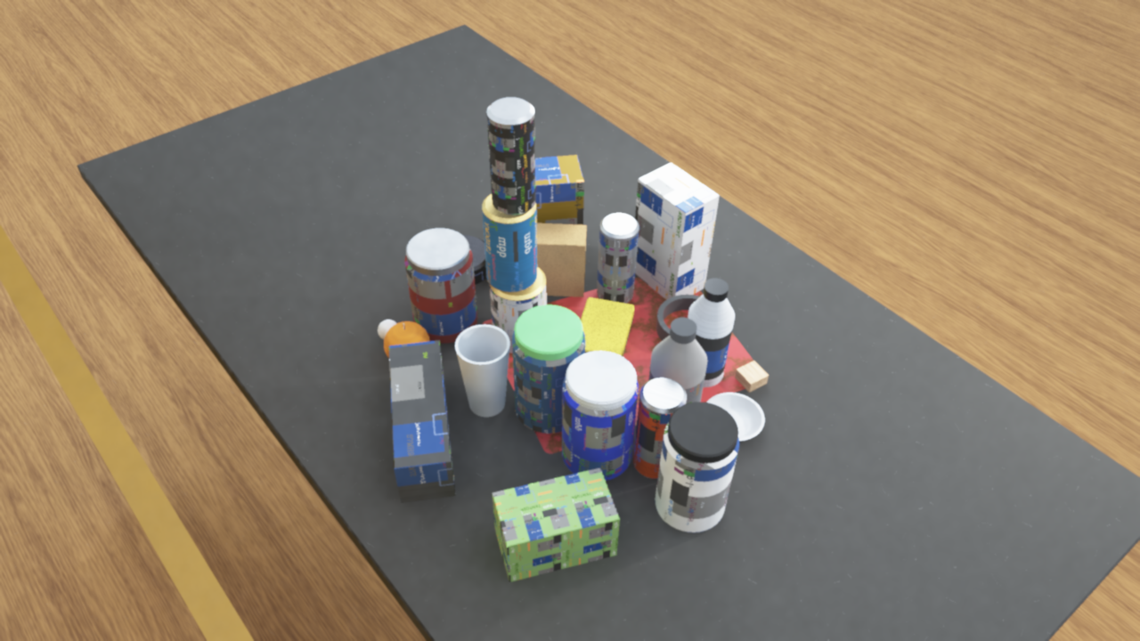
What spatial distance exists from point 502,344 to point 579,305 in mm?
214

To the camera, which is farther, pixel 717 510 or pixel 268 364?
pixel 268 364

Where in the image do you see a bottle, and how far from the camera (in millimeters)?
[713,327], 1157 millimeters

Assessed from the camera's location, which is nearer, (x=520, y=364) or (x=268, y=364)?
(x=520, y=364)

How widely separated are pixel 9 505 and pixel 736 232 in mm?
1738

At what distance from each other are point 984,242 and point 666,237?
6.123 ft

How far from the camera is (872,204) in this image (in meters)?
2.90

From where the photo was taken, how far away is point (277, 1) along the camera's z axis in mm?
3793

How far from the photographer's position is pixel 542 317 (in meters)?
1.11

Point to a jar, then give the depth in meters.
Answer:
(544, 364), 1.082 meters

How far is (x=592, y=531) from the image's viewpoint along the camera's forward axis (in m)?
1.01

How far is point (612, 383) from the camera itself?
1.04 m

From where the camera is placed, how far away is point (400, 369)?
1159 mm

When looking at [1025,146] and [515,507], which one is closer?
[515,507]

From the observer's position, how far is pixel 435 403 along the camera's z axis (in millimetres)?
1121

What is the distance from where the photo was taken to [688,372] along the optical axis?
3.541 feet

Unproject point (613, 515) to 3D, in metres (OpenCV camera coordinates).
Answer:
(0.047, 0.211, 1.007)

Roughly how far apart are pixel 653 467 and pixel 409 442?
289mm

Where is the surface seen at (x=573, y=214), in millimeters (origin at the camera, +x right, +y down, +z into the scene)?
(4, -151, 1323)
